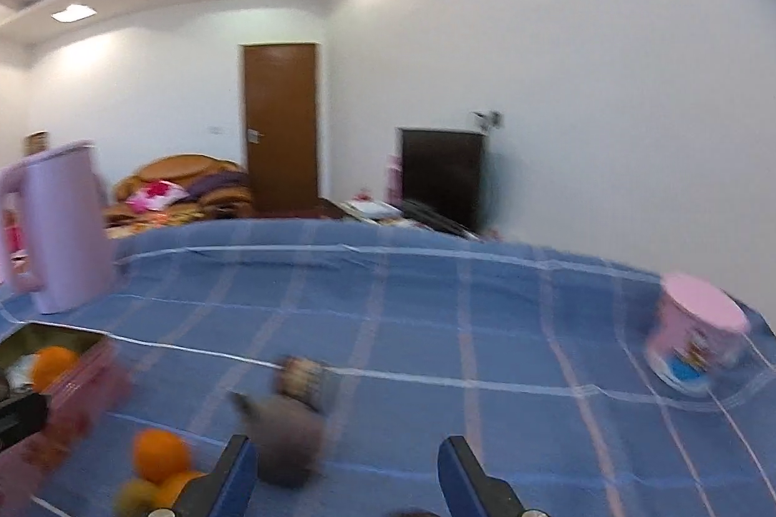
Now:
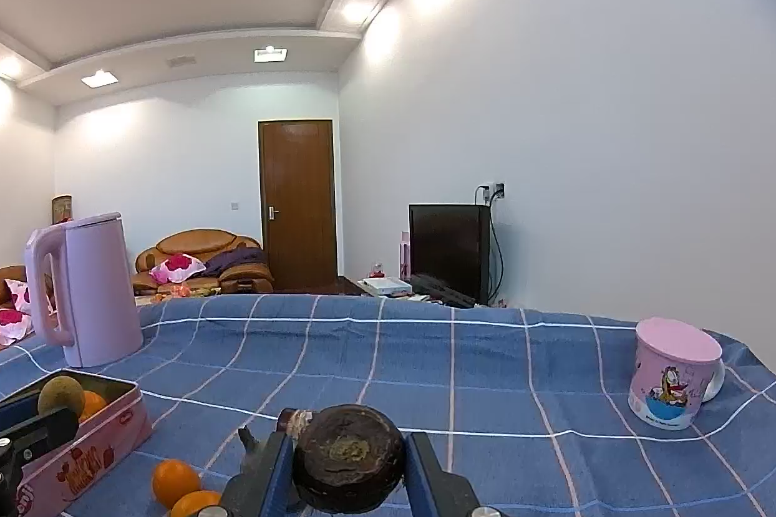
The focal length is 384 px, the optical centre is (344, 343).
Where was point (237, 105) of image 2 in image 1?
[218, 30]
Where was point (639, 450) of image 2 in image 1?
[662, 416]
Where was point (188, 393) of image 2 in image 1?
[172, 337]
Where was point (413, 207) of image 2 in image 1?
[403, 131]
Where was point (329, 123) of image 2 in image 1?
[315, 47]
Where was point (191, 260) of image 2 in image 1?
[171, 187]
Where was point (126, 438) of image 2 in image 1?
[103, 400]
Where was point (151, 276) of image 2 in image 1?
[128, 205]
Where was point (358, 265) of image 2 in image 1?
[343, 187]
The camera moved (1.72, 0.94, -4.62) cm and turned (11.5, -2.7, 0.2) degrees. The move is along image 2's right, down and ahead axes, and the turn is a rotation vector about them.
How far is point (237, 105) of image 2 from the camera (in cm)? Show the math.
In image 1: (218, 30)
Lens distortion: too large to triangulate
Estimated depth ≈ 368.3 cm
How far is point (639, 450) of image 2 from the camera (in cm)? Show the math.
In image 1: (662, 416)
Lens distortion: too large to triangulate
Estimated depth ≈ 24.5 cm
